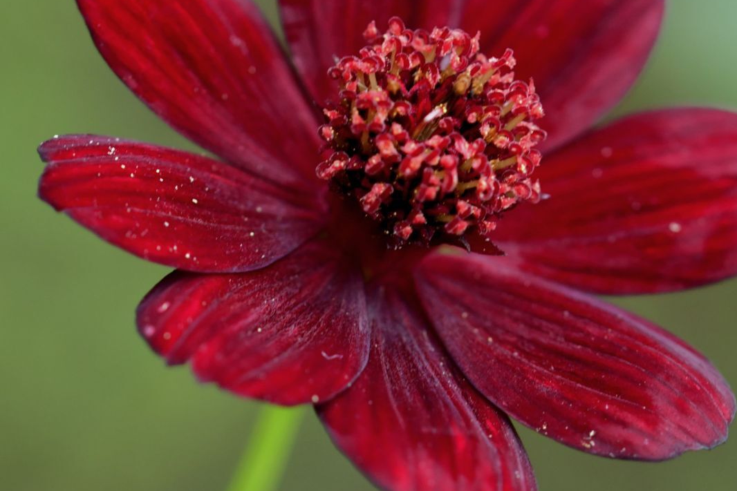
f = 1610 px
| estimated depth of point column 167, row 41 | 8.5 cm. |
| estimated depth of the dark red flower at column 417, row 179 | 8.5 cm. |
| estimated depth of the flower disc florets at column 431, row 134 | 8.6 cm. |
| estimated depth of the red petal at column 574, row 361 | 8.5 cm. |
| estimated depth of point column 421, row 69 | 8.7 cm. |
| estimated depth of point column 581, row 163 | 9.6 cm. |
